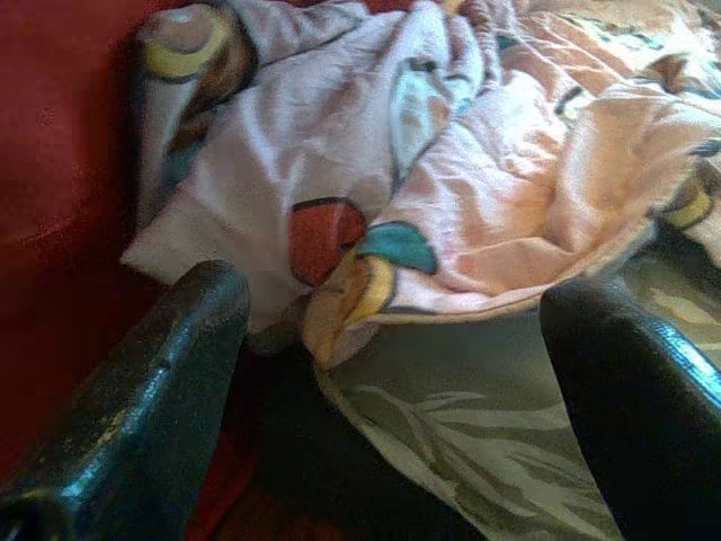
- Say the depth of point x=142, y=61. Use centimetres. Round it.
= 23
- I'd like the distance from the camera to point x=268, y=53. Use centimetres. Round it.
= 30
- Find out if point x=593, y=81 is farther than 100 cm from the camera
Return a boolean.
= false
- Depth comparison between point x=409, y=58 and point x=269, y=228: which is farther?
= point x=409, y=58
